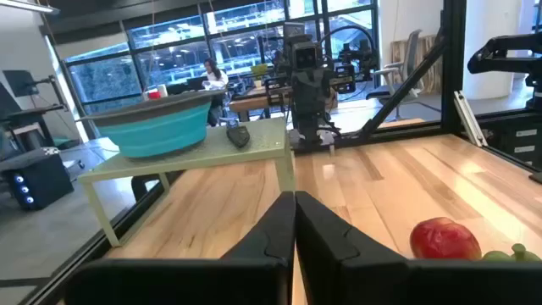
the spot at (19,76) distance from lens: 3481 mm.
the spot at (445,126) distance to camera: 697 mm.
farther item, the spot at (472,291) vs the spot at (313,60): The spot at (313,60).
the spot at (263,213) camera depth: 486 mm.
nearest pick (the spot at (217,215), the spot at (246,181)): The spot at (217,215).
the spot at (445,126)–the spot at (217,215) distance: 607 mm.
